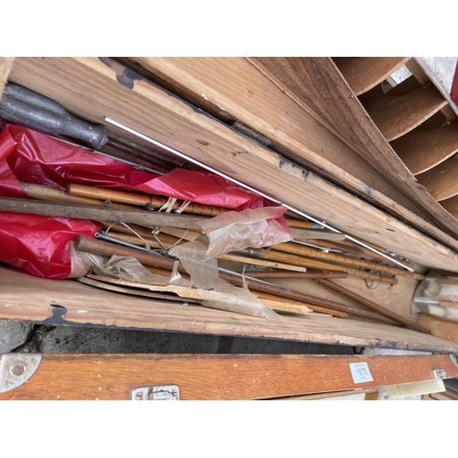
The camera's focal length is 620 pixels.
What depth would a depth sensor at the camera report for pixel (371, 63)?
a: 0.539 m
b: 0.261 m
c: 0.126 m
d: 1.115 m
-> d
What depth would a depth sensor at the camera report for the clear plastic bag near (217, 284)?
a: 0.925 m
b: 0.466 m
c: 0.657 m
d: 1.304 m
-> d
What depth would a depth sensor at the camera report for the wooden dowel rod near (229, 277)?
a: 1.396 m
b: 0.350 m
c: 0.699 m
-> a
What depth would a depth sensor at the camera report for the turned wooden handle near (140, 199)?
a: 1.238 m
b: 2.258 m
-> a
